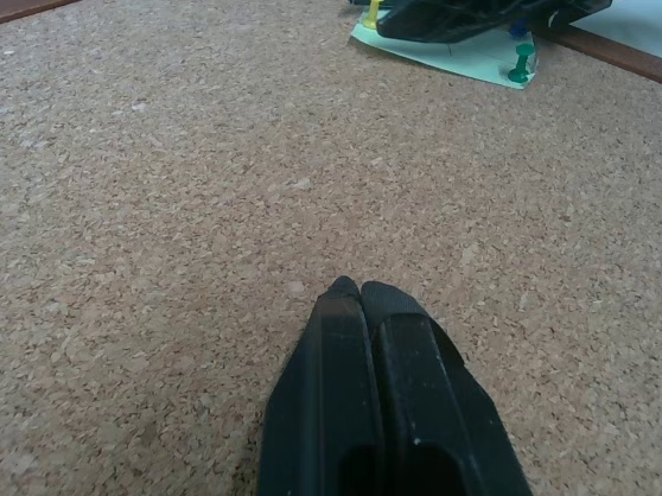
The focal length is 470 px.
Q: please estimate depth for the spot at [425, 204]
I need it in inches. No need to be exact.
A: 5
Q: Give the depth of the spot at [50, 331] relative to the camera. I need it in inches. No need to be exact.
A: 4
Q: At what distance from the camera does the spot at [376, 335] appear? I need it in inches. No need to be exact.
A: 3
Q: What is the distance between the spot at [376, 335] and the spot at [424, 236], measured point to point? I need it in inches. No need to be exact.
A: 2
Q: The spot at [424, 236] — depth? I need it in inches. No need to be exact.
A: 5
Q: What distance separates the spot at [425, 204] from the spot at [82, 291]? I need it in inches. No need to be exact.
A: 4
